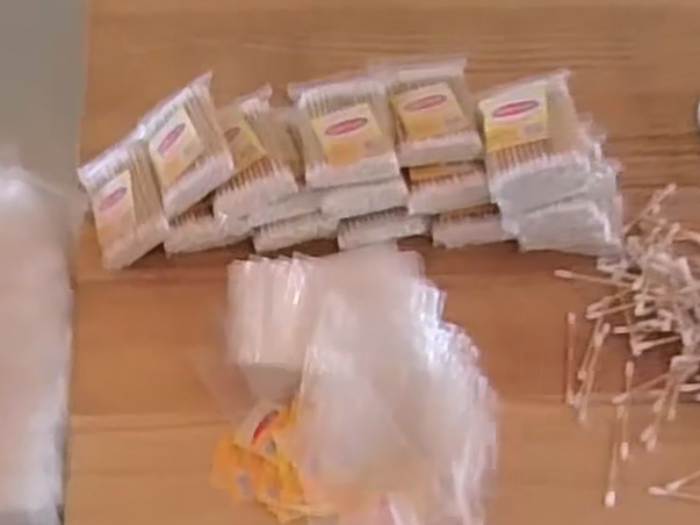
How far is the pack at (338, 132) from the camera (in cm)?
57.9
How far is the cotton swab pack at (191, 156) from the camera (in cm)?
58.8
